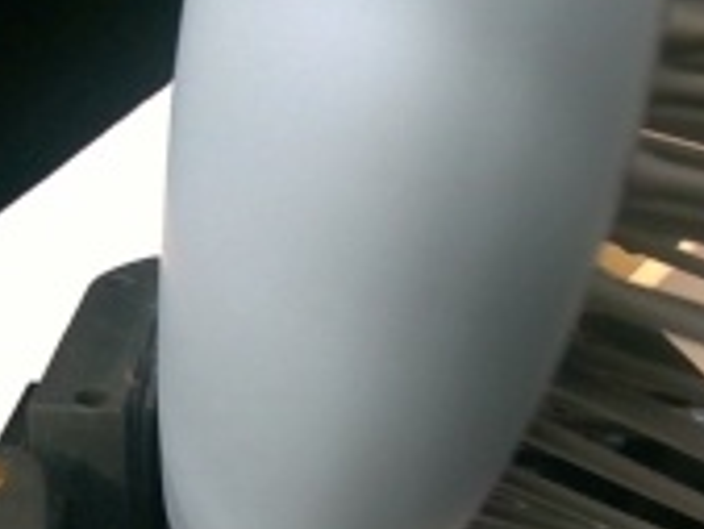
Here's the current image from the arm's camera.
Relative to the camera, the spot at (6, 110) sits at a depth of 104.4 centimetres.
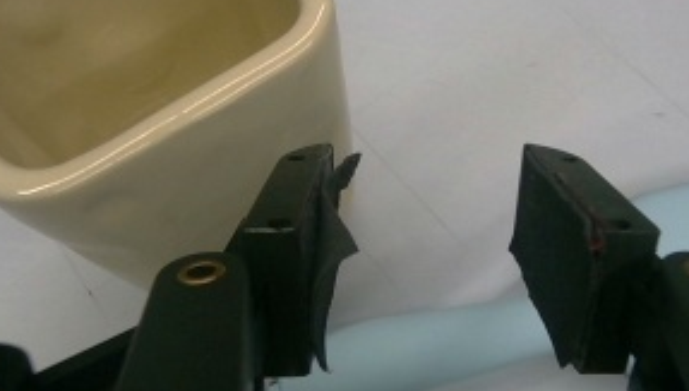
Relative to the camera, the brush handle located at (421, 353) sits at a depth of 15.8 centimetres.
